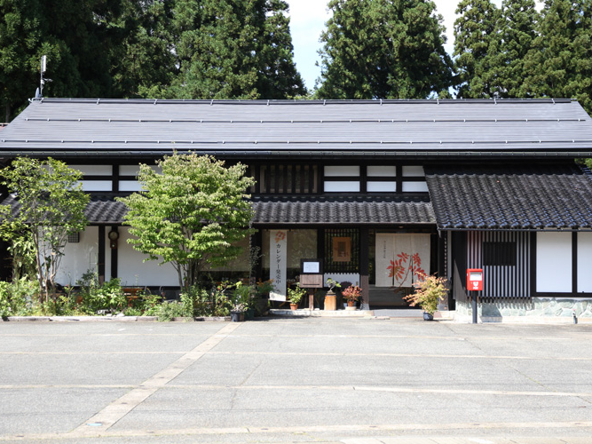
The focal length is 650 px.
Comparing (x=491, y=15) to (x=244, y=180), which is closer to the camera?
(x=244, y=180)

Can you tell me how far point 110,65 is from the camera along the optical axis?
3637cm

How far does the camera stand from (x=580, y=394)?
27.9 feet

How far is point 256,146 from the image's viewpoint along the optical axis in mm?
19758

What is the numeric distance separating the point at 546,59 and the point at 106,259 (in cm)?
2653

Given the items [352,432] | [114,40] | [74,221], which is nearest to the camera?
[352,432]

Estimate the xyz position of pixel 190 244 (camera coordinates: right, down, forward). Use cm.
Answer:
(-260, 56, 1619)

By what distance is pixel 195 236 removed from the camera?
53.0 ft

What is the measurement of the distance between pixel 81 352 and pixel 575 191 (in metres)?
13.7

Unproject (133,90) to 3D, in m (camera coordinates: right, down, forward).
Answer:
(-10.46, -8.49, 42.34)

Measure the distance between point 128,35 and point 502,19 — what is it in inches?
831

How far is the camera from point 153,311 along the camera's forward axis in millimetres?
17003

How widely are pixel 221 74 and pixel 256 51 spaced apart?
3.00 meters

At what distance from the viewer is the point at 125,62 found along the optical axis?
43291 mm

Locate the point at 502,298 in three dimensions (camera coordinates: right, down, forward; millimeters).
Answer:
(5434, 2017, 17097)

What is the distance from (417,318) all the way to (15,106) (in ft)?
73.9

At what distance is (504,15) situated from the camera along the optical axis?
37893mm

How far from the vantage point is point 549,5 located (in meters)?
37.2

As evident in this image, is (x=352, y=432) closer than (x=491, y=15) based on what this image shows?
Yes

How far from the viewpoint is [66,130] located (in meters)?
21.1

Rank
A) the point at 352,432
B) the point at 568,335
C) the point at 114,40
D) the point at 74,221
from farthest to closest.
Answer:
the point at 114,40
the point at 74,221
the point at 568,335
the point at 352,432

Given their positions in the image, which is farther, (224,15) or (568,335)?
(224,15)

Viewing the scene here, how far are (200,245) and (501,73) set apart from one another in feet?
84.8
